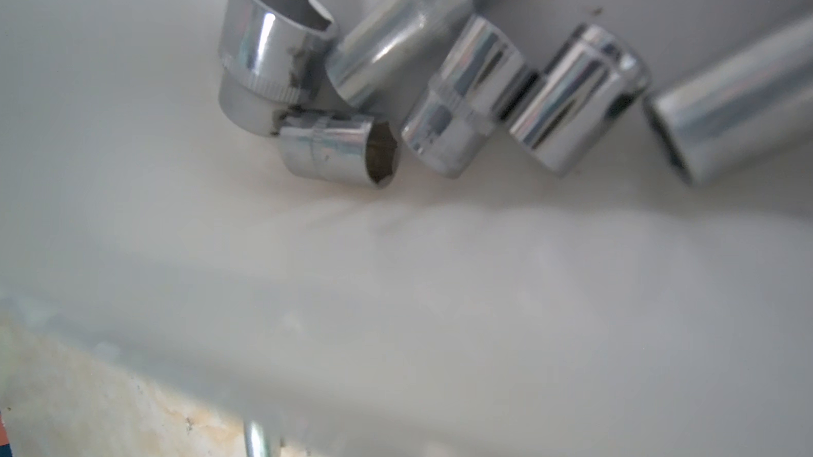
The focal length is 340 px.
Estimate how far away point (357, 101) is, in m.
0.078
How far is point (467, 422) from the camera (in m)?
0.090
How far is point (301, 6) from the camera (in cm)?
8.0
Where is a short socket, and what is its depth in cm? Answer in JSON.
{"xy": [279, 28], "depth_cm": 7.3}
